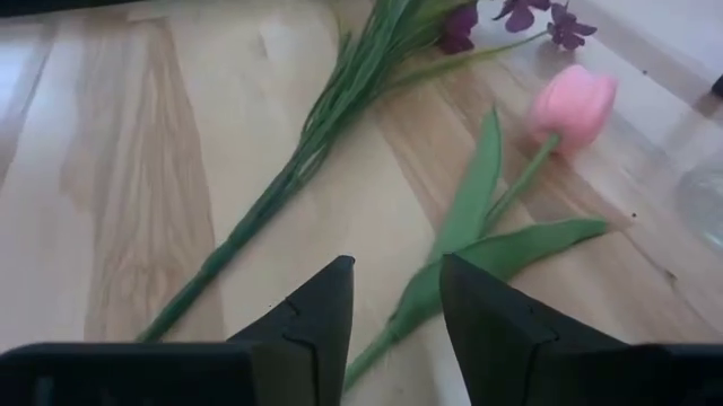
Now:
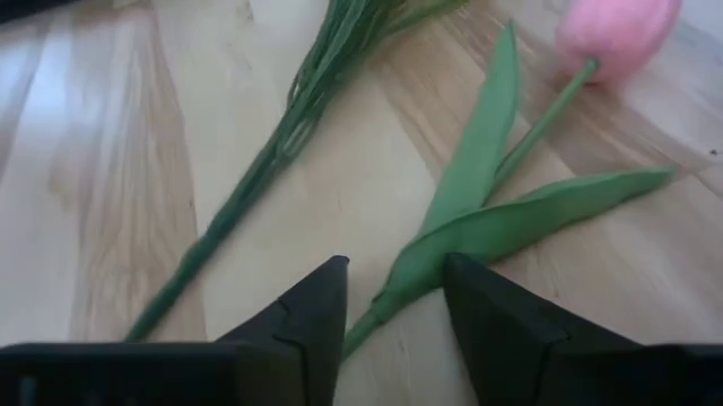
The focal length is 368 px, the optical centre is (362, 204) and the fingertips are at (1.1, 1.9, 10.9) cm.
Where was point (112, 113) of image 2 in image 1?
[126, 122]
